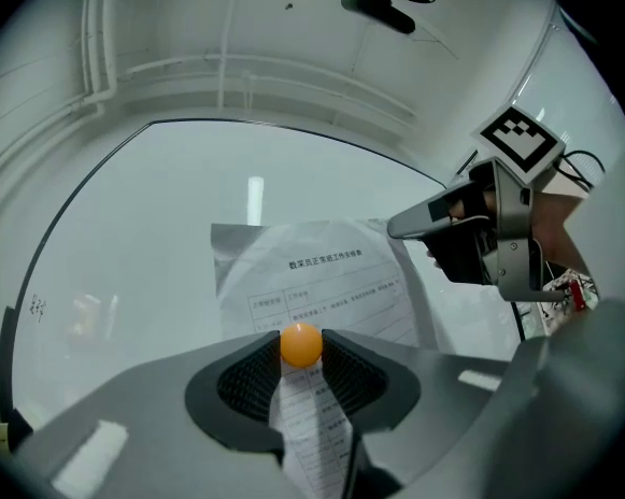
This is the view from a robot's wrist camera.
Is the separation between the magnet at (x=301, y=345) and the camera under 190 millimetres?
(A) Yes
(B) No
(A)

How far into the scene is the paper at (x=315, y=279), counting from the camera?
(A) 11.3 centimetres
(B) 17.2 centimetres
(B)

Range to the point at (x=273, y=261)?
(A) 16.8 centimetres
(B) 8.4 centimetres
(A)

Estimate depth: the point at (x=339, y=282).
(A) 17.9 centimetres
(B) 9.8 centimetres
(A)

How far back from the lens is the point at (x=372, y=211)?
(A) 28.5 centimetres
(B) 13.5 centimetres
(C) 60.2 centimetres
(A)

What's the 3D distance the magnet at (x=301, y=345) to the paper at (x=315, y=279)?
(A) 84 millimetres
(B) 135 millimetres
(A)

